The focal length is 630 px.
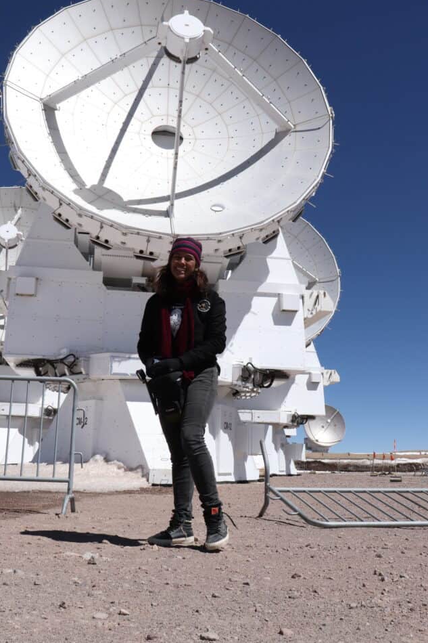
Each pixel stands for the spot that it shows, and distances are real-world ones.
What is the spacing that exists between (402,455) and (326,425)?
21.4 m

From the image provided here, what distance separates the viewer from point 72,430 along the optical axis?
22.6 ft

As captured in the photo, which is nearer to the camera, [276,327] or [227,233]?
[227,233]

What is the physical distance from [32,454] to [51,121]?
52.0 feet

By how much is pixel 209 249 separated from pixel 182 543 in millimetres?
10428

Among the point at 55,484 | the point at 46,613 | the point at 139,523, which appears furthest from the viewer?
the point at 55,484

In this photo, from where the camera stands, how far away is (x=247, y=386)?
16670mm

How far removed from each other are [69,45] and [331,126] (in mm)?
6738

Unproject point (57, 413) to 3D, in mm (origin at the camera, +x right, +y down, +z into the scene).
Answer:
(-2200, 1300, 8814)

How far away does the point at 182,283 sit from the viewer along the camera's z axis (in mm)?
4599

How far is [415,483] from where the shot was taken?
16.4m

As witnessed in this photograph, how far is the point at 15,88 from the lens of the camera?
1429cm

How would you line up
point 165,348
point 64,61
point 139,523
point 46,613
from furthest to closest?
point 64,61 → point 139,523 → point 165,348 → point 46,613

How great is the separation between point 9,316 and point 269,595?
1352cm

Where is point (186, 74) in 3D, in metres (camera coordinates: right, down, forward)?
(-0.72, -6.46, 16.36)

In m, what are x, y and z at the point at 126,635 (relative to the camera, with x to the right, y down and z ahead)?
(-0.32, 1.14, 2.28)

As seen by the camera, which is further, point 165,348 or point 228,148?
point 228,148

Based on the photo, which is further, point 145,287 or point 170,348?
point 145,287

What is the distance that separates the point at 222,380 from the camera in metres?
15.9

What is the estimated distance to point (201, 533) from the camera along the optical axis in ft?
17.0

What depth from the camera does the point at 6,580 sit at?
3017 mm

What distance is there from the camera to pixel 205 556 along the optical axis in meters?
4.00

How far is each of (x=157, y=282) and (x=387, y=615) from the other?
276 centimetres
